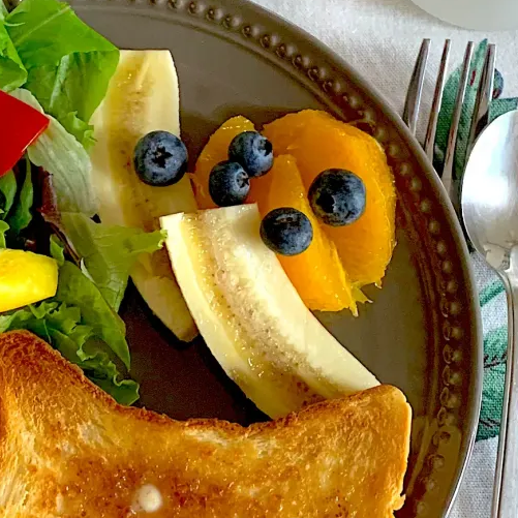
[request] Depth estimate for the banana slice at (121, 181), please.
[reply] It's 43.7 cm away.
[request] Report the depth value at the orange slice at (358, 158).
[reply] About 41.8 cm from the camera.
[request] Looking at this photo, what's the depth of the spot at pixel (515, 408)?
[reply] It's roughly 42.2 cm from the lens.
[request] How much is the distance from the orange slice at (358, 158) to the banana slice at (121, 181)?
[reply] About 6.9 cm apart.
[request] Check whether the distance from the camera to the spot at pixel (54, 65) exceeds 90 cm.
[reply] no
